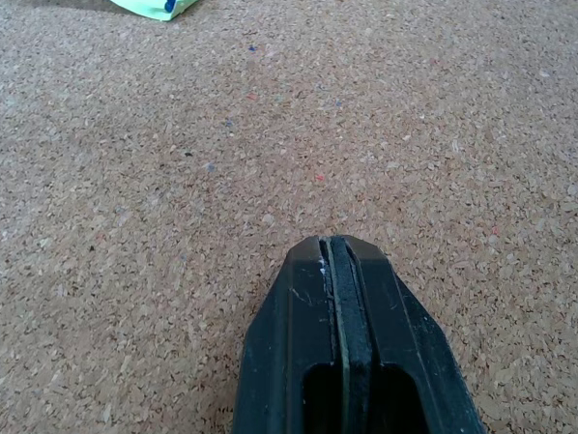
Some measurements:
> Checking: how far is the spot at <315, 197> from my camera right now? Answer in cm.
11.6 cm
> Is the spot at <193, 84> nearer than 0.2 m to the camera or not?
Yes
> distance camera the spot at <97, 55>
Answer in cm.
15.1 cm
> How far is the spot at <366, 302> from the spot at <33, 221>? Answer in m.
0.101 m
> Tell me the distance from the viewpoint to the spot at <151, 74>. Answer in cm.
14.5 cm
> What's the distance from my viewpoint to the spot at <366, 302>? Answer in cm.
6.7 cm
